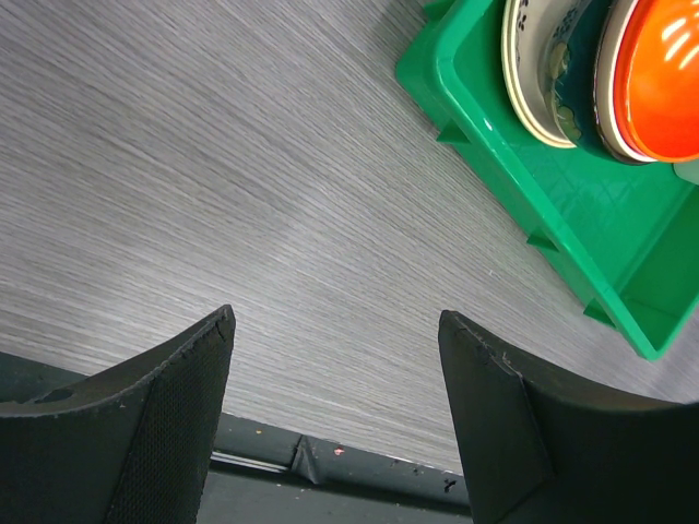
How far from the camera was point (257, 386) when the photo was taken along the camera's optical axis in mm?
279

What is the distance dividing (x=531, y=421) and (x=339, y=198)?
0.202 metres

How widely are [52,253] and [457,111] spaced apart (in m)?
0.209

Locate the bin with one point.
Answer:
[512, 142]

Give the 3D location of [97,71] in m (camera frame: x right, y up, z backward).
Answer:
(-0.114, 0.087, -0.191)

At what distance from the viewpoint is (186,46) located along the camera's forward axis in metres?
0.203

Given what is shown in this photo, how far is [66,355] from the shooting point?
221 millimetres

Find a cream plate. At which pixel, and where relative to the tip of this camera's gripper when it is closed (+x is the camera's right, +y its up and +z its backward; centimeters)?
[530, 75], offset (11.9, 13.9, -12.3)

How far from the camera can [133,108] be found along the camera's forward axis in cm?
20.1

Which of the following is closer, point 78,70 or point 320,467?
point 78,70

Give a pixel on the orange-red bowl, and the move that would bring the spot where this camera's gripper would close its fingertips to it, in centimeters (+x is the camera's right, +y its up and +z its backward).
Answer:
[662,66], offset (17.0, 12.4, -7.8)

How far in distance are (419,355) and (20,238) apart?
0.264 m

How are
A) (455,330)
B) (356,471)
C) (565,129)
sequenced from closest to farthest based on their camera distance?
(455,330) < (565,129) < (356,471)

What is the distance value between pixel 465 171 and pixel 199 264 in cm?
18.9

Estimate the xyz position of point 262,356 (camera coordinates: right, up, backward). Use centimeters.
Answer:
(-5.6, -5.9, -27.4)

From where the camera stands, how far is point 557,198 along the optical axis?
35.1cm

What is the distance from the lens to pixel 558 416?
0.228 feet

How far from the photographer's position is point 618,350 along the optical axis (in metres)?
0.474

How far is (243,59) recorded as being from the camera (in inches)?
8.51

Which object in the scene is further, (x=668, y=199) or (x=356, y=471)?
(x=668, y=199)
